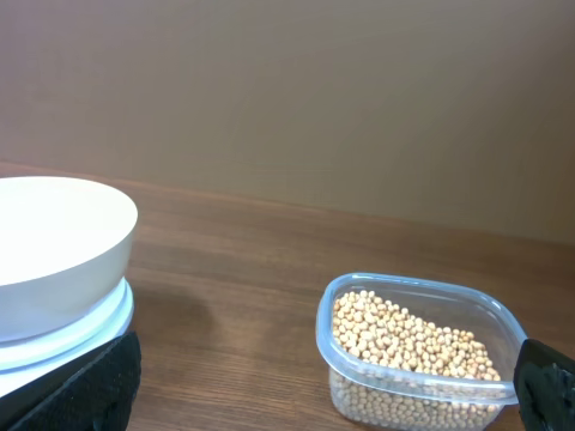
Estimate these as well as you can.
1. Along the direction of approach, how far does the bowl at (41, 228) lie ahead of the tips?
9.6 in
2. How should I move, left or right, to get my gripper in line with the bowl at (41, 228)?
left
